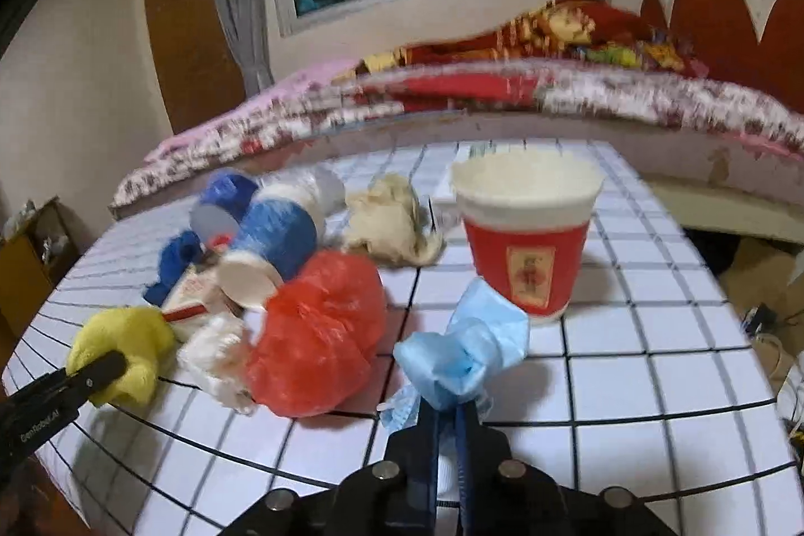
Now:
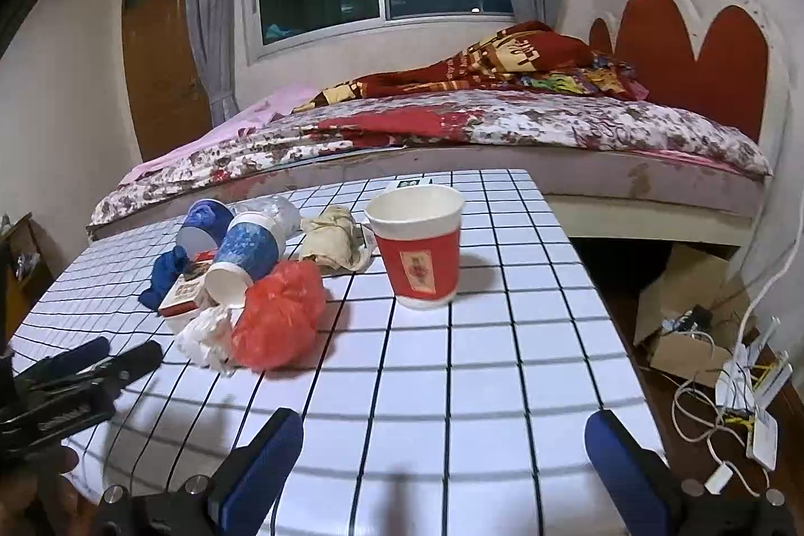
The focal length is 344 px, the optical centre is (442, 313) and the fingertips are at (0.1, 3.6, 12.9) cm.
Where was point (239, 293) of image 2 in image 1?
[262, 297]
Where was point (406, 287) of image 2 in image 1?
[508, 297]
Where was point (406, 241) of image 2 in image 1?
[516, 233]
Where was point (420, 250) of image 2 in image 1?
[537, 247]
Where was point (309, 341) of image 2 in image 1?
[362, 379]
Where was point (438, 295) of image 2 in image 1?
[551, 309]
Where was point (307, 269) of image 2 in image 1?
[357, 268]
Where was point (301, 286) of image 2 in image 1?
[348, 296]
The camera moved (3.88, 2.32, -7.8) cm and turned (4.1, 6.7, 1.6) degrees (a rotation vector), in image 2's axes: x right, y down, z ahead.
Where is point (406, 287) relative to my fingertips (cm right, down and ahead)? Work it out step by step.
In image 1: (508, 297)
Lens distortion: small
With the camera's turn undone = (508, 297) rotated by (-4.1, -6.7, -1.6) degrees = (467, 320)
Disparity in x = 467 − 406 = 61 px
Pixels from centre = 467 − 442 = 25 px
Depth = (focal length × move right − pixels from centre × move ahead) ÷ disparity = (344 × 3.88 − 25 × (-7.8)) ÷ 61 = (1334.72 − (-195)) ÷ 61 = 1529.72 ÷ 61 = 25.1 cm
Right of the camera = (x − centre x) × depth ÷ focal length = (406 − 442) × 25.1 ÷ 344 = -2.6 cm
Down from the camera = (y − centre y) × depth ÷ focal length = (287 − 313) × 25.1 ÷ 344 = -1.9 cm
Offset = (right, down, depth) − fingertips = (-2.6, -1.9, 25.1) − (0.1, 3.6, 12.9) = (-2.7, -5.5, 12.2) cm
Is that point where the fingertips would close? no
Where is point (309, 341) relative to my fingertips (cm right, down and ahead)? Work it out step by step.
In image 1: (362, 379)
Lens distortion: small
With the camera's turn undone = (362, 379) rotated by (-4.1, -6.7, -1.6) degrees = (319, 411)
Disparity in y = 411 − 341 = 70 px
Pixels from centre = 411 − 313 = 98 px
Depth = (focal length × move down − pixels from centre × move ahead) ÷ disparity = (344 × 2.32 − 98 × (-7.8)) ÷ 70 = (798.08 − (-764.4)) ÷ 70 = 1562.48 ÷ 70 = 22.3 cm
Right of the camera ≈ -9.1 cm
Down from the camera ≈ 1.9 cm
Offset = (right, down, depth) − fingertips = (-9.1, 1.9, 22.3) − (0.1, 3.6, 12.9) = (-9.2, -1.7, 9.4) cm
Is that point where the fingertips would close? no
